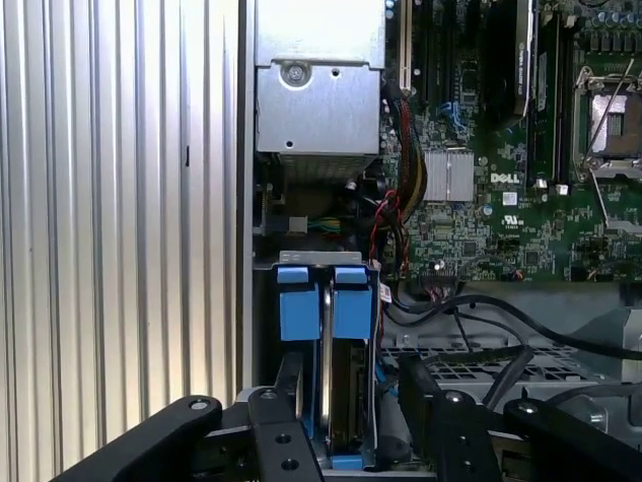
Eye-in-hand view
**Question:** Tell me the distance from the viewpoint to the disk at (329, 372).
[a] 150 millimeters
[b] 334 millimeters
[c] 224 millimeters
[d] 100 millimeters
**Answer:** c

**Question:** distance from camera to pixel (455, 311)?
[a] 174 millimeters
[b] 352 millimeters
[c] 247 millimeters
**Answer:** b

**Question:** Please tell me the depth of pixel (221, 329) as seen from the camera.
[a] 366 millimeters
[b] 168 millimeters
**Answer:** a

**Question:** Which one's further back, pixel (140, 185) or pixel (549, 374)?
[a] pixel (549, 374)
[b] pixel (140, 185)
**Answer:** b

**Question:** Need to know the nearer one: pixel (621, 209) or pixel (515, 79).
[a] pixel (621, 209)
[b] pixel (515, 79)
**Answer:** b

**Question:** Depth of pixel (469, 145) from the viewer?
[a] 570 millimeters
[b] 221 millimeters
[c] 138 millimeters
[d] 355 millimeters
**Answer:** d

